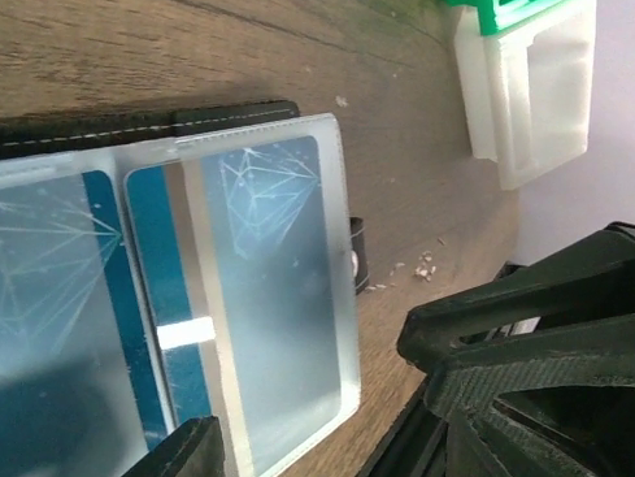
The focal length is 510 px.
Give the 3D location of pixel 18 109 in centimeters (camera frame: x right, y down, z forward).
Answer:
(-5.1, -2.2, 8.9)

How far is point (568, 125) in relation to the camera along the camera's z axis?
0.380 metres

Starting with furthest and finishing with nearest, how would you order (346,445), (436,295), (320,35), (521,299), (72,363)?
(436,295), (346,445), (320,35), (521,299), (72,363)

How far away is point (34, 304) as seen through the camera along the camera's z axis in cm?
7.8

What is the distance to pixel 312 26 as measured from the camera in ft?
0.577

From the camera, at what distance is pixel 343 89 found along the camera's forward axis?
198 mm

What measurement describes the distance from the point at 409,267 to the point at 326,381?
5.23 inches

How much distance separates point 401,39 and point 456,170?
125mm

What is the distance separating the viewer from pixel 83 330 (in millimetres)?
86

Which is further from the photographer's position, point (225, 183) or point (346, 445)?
point (346, 445)

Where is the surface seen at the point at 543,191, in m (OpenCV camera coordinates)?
(0.292, -0.060, 0.650)

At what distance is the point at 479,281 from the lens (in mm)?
432

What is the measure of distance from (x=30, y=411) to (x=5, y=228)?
0.092ft

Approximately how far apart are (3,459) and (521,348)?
4.02 inches

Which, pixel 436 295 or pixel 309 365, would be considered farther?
pixel 436 295

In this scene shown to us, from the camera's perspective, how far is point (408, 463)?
283mm

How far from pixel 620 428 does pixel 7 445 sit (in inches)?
5.54

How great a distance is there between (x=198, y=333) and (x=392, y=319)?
0.153m

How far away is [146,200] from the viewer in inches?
3.93

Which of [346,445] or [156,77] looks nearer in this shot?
[156,77]

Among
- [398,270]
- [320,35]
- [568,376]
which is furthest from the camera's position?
[398,270]

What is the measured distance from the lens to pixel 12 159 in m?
0.085

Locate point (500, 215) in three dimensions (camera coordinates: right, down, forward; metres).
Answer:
(0.186, -0.024, 0.512)
